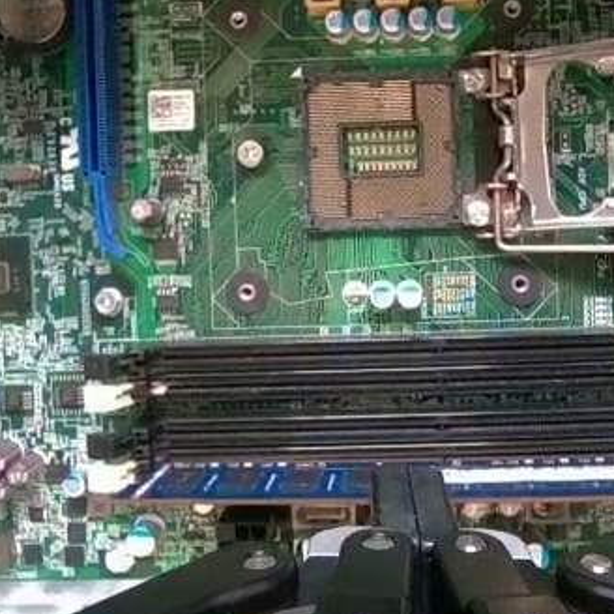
Query: What's the open CPU socket's width?
a: 2 centimetres
b: 4 centimetres
Result: b
Query: distance from camera to the ram?
a: 18 centimetres
b: 10 centimetres
c: 5 centimetres
d: 3 centimetres
Result: a
Query: distance camera the open CPU socket
a: 5 centimetres
b: 40 centimetres
c: 20 centimetres
d: 10 centimetres
Result: c
